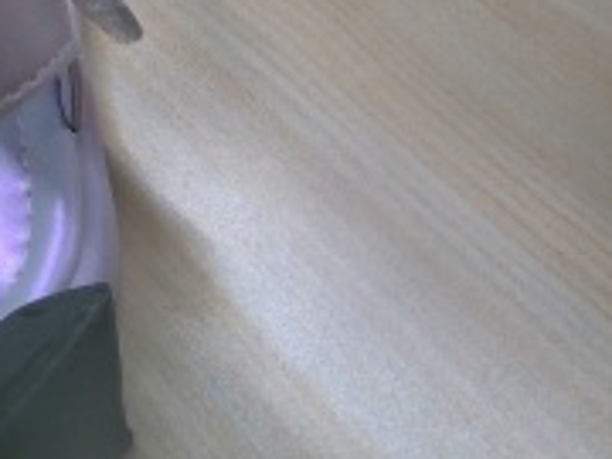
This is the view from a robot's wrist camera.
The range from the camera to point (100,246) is 4.1 inches.
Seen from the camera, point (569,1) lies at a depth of 5.5 inches.
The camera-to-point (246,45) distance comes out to 5.5 inches.
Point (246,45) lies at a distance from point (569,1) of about 2.4 inches.
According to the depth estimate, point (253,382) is 4.1 inches from the camera.
